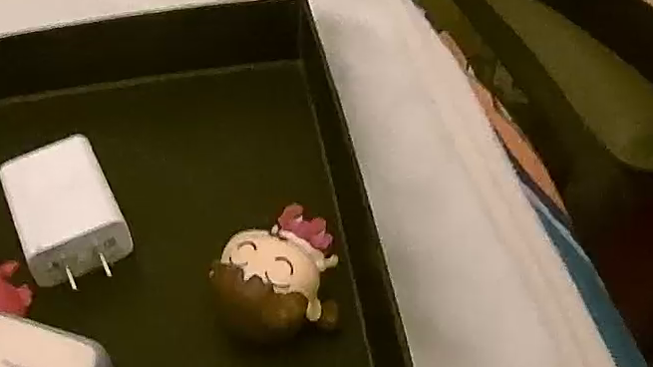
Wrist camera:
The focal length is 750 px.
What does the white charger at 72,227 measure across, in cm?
approx. 4 cm
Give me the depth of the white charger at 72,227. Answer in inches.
approx. 10 in
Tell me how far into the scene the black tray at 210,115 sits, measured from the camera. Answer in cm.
approx. 31 cm
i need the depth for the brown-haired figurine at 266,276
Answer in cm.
approx. 22 cm
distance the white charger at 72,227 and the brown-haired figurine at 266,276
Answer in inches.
approx. 3 in
